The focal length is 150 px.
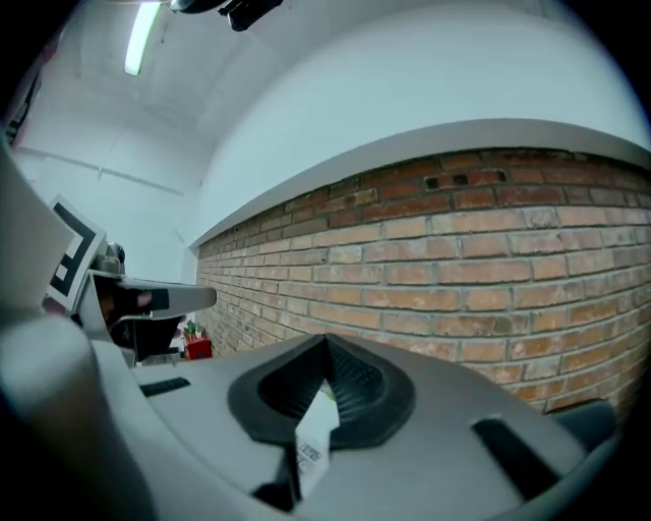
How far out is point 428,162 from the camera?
1.088 feet

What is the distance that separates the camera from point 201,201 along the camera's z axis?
1.38 meters

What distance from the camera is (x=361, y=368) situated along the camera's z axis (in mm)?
72

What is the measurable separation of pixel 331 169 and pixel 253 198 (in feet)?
1.11

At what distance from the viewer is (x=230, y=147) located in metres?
1.09

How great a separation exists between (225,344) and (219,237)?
33.64 inches

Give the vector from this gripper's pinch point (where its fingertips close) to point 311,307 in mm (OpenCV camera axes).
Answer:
(-39, 106, 383)

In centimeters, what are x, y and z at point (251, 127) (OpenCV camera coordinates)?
(-52.6, -93.7, 83.3)

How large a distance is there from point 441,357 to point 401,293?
0.589ft

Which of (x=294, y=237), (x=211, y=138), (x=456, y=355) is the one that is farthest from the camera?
(x=211, y=138)

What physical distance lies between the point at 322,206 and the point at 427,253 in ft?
1.20

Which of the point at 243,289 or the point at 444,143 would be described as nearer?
the point at 444,143

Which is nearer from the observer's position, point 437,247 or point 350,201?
point 437,247

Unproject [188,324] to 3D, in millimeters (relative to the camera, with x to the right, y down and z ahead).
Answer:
(-1272, 603, 1084)

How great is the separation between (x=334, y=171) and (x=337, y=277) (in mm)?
307

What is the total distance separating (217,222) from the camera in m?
0.82

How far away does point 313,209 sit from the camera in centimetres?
54.6

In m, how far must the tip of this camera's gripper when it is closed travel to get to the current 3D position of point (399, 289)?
0.30

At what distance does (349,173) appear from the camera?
408 mm

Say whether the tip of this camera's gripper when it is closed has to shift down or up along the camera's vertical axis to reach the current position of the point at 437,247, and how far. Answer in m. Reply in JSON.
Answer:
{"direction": "up", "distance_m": 0.080}

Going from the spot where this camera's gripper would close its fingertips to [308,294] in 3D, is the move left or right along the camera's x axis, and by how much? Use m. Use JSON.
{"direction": "left", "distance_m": 0.050}

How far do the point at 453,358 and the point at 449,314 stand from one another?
0.337 ft

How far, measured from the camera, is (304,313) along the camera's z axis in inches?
19.75

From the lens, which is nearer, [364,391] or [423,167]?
[364,391]

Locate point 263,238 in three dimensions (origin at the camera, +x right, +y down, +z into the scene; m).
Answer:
(-0.300, -0.100, 0.712)

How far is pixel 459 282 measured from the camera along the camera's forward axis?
0.892 feet

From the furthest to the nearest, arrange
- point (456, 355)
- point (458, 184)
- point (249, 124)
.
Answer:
point (249, 124) > point (458, 184) > point (456, 355)
